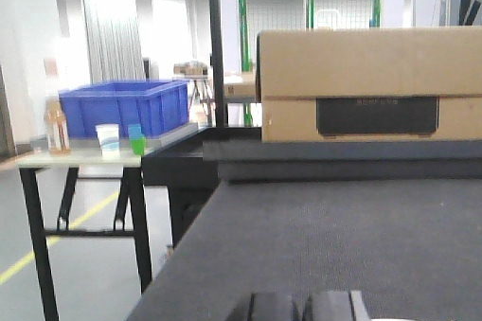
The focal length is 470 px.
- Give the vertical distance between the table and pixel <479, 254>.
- approximately 0.0in
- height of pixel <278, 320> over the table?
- approximately 7.6in
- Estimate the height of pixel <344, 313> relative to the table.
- approximately 7.6in
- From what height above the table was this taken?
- approximately 9.6in
